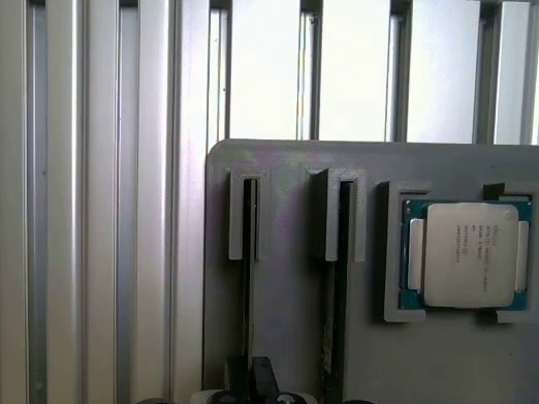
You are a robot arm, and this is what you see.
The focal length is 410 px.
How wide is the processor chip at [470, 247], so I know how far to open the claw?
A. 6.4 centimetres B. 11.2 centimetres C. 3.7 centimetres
C
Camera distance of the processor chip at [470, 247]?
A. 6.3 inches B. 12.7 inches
A
